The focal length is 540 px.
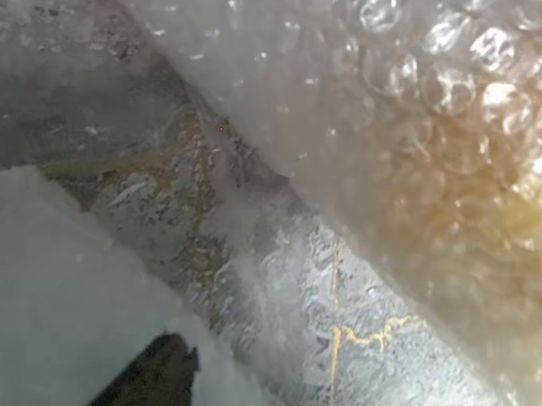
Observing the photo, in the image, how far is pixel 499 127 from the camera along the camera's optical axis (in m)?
0.104

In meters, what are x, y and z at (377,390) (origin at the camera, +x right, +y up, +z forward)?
(0.035, -0.053, 0.179)

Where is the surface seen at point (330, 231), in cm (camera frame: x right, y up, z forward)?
(2.0, -0.8, 17.5)

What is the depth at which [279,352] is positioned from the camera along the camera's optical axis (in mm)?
177

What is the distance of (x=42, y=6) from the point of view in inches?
6.61

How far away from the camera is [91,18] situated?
6.64 inches

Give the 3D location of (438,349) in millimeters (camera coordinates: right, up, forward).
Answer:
(55, -43, 179)

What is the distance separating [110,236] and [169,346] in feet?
0.244

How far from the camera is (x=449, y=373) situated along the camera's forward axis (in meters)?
0.180

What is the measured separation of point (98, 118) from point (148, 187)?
0.023 meters

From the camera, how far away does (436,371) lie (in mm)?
179

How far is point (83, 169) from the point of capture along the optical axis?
17.2 cm

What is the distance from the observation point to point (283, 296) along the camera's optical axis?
17.6 cm

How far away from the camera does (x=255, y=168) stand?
0.568ft
